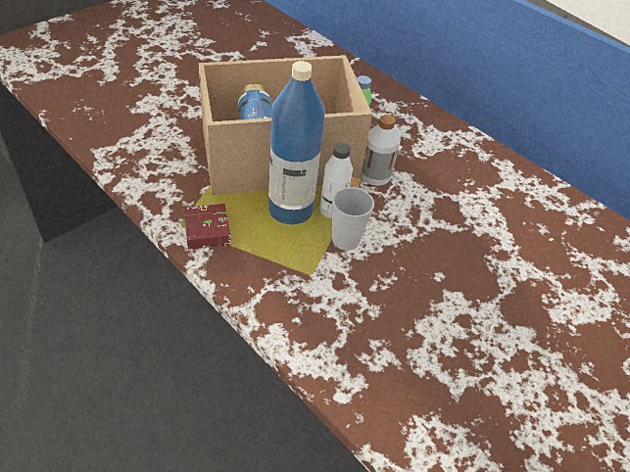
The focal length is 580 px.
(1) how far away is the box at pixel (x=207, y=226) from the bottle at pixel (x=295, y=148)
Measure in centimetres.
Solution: 22.1 cm.
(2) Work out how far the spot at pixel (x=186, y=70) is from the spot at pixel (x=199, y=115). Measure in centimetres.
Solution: 18.2 cm.
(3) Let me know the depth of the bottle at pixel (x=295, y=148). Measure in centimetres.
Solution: 95.6 cm.
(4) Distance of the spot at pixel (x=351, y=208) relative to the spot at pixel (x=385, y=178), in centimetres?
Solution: 15.8 cm.
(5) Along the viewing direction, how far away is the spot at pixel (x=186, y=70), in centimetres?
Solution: 141.0 cm.
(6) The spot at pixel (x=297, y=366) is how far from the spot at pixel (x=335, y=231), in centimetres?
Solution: 26.1 cm.
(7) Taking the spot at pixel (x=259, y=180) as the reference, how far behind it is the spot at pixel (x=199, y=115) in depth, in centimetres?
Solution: 17.2 cm.
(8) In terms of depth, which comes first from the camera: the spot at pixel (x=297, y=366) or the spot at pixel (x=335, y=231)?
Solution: The spot at pixel (x=297, y=366).
